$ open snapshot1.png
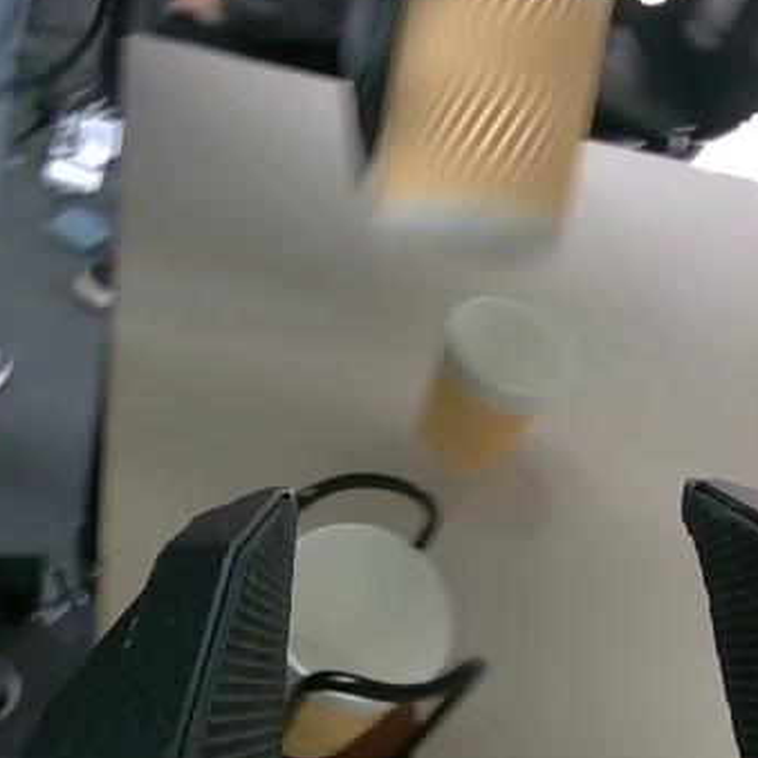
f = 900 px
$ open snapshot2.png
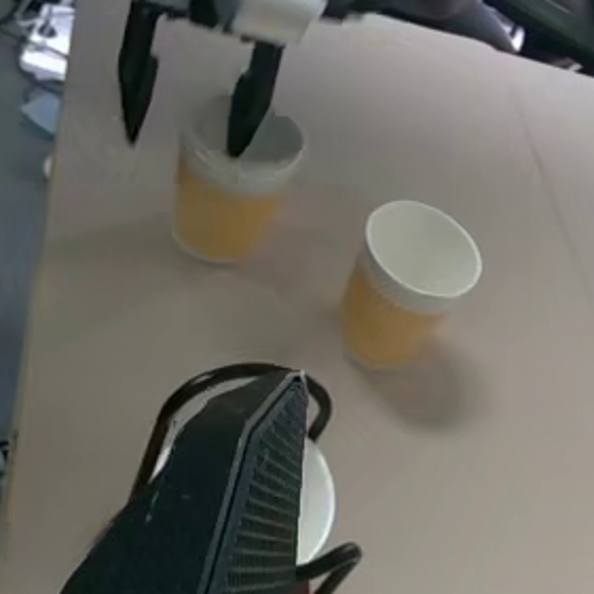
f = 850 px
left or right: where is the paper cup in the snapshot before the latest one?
right

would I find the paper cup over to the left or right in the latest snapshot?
right

